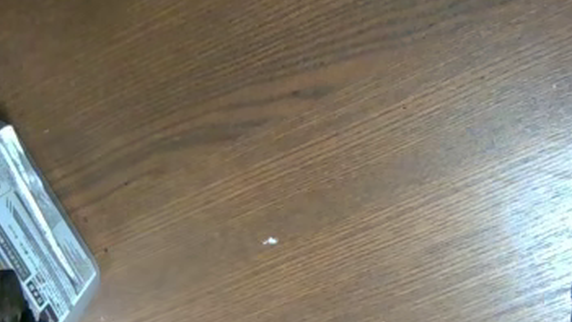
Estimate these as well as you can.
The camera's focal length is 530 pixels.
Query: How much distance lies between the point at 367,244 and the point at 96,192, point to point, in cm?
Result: Approximately 14.8 cm.
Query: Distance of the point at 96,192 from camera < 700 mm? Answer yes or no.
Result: Yes
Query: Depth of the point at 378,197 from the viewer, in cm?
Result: I'd say 27.9 cm.
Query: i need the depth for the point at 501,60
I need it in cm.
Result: Approximately 25.5 cm.
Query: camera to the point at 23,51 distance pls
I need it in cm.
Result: 26.5 cm or so.
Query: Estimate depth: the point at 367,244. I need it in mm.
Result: Depth: 288 mm.
